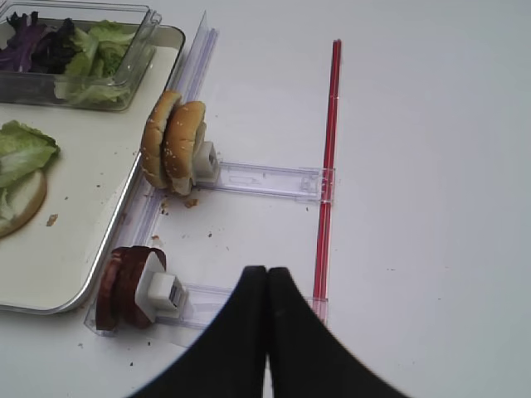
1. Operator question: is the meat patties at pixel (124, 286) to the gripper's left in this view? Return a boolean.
True
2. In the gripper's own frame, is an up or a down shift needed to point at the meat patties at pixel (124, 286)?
down
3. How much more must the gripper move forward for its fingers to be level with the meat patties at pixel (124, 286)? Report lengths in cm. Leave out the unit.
13.0
